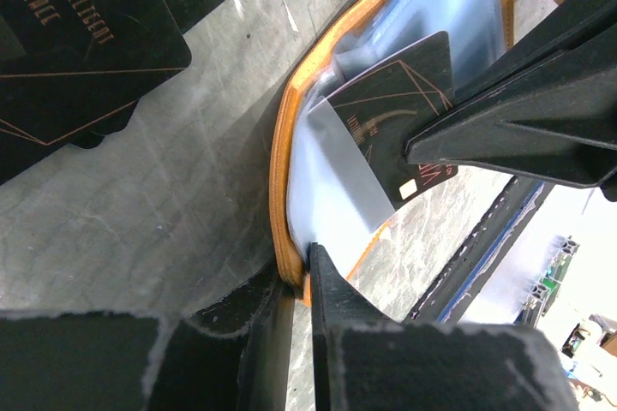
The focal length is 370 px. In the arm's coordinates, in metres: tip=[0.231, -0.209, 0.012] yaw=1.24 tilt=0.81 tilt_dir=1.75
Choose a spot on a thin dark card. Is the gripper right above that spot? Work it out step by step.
Thin dark card: at (398, 94)
Going straight down, the gripper lands at: (293, 244)
Offset right in the picture: about 0.034 m
Offset up in the picture: about 0.059 m
Picture right, in the arm's axes = (cos(yaw), sin(yaw)) = (cos(1.24), sin(1.24)) = (0.325, 0.946)
Picture up, in the arm's axes = (-sin(yaw), cos(yaw)) = (-0.946, 0.325)
Move = offset right * picture right + offset up * picture up = 0.034 * (0.325, 0.946) + 0.059 * (-0.946, 0.325) = (-0.045, 0.051) m
New position = tip + move = (0.231, -0.209) + (-0.045, 0.051) = (0.186, -0.158) m
Length of the move = sqrt((-0.045)^2 + 0.051^2) = 0.068 m
Lined up (within 0.02 m)? 0.068 >= 0.02, so no
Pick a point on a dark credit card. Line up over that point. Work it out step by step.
Dark credit card: at (61, 59)
Going straight down, the gripper lands at: (293, 244)
Offset right in the picture: about -0.063 m
Offset up in the picture: about 0.079 m
Picture right, in the arm's axes = (cos(yaw), sin(yaw)) = (cos(1.24), sin(1.24)) = (0.325, 0.946)
Picture up, in the arm's axes = (-sin(yaw), cos(yaw)) = (-0.946, 0.325)
Move = offset right * picture right + offset up * picture up = -0.063 * (0.325, 0.946) + 0.079 * (-0.946, 0.325) = (-0.095, -0.034) m
New position = tip + move = (0.231, -0.209) + (-0.095, -0.034) = (0.136, -0.243) m
Length of the move = sqrt((-0.095)^2 + (-0.034)^2) = 0.101 m
Lined up to begin with (within 0.02 m)? 0.101 >= 0.02, so no
